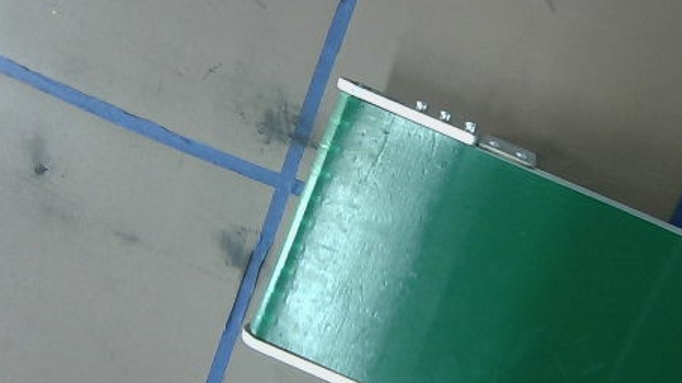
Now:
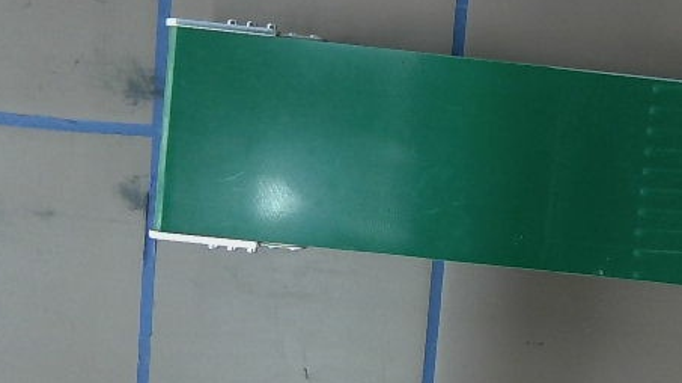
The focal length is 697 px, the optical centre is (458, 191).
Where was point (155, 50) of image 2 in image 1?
[310, 86]
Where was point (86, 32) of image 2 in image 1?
[233, 37]
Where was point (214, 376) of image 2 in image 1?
out of view
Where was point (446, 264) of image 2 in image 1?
out of view
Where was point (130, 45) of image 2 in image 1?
[280, 69]
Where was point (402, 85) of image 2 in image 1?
[621, 260]
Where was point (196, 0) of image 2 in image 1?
[377, 39]
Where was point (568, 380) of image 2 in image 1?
out of view
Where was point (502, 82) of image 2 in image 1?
out of view
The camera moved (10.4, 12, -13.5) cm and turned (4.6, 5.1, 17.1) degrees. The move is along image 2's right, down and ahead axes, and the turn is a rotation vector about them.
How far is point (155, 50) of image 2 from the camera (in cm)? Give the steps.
In image 1: (310, 86)
Lens distortion: small
Without the rotation = (310, 86) rotated by (-4.6, -5.1, -17.1) degrees = (229, 198)
Disparity in y = 198 - 50 = 148 px
Pixels from centre = 198 - 191 = 7 px
Depth = (focal length · move down - pixels from centre · move ahead) / disparity = (697 · 12 - 7 · (-13.5)) / 148 = (8364 - (-94.5)) / 148 = 8458.5 / 148 = 57.2 cm
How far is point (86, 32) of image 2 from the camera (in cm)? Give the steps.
In image 1: (233, 37)
Lens distortion: small
Without the rotation = (233, 37) rotated by (-4.6, -5.1, -17.1) degrees = (137, 173)
Disparity in y = 173 - 32 = 141 px
Pixels from centre = 173 - 191 = -18 px
Depth = (focal length · move down - pixels from centre · move ahead) / disparity = (697 · 12 - (-18) · (-13.5)) / 141 = (8364 - 243) / 141 = 8121 / 141 = 57.6 cm
